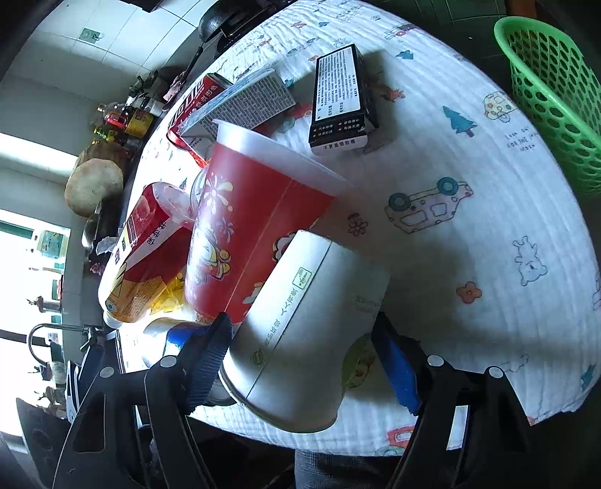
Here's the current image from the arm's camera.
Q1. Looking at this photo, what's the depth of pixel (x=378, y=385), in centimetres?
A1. approx. 12 cm

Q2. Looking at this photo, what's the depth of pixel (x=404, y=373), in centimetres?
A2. approx. 7 cm

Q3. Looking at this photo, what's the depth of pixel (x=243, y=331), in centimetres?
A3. approx. 9 cm

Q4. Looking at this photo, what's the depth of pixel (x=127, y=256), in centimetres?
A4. approx. 16 cm

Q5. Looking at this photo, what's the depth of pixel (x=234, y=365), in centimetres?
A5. approx. 9 cm

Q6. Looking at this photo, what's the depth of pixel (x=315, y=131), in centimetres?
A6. approx. 15 cm

